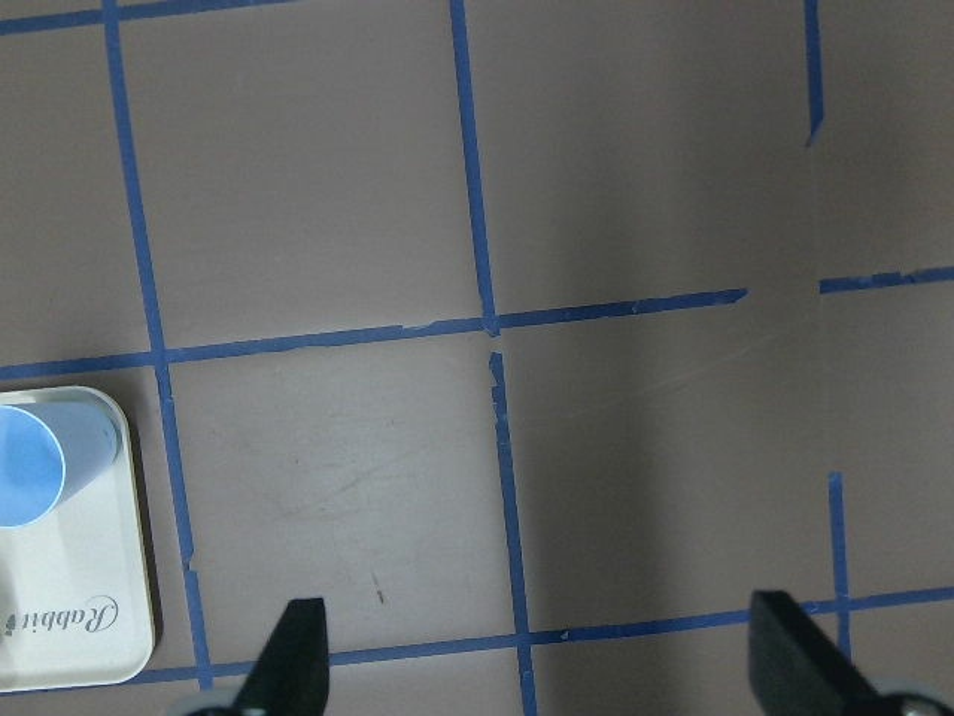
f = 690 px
From the fingertips, how far forward (along the gripper axis) is the IKEA cup?
A: 57 centimetres
B: 29 centimetres
C: 15 centimetres
Answer: B
The IKEA cup, relative to the gripper: left side or right side?
A: left
B: right
Answer: A
